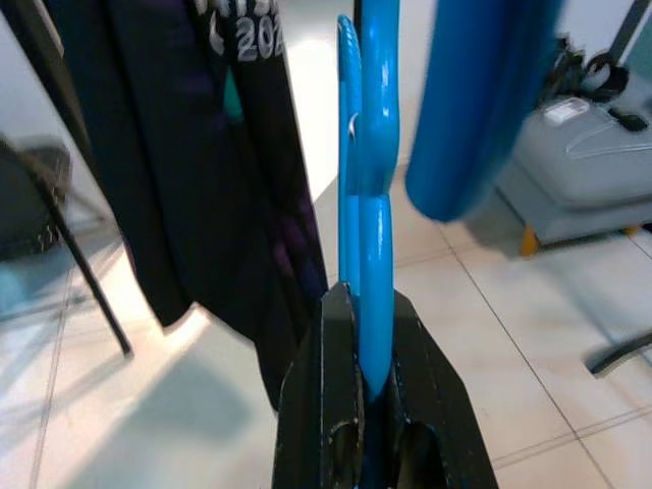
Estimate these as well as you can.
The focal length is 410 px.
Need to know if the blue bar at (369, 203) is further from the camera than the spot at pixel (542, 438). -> nope
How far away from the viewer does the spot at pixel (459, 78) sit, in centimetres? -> approximately 6.3 centimetres
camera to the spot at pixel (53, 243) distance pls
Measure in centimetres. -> approximately 81.5 centimetres
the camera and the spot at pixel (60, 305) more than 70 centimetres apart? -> yep
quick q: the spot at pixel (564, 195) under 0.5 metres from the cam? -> nope
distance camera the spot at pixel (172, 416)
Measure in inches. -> approximately 35.2 inches
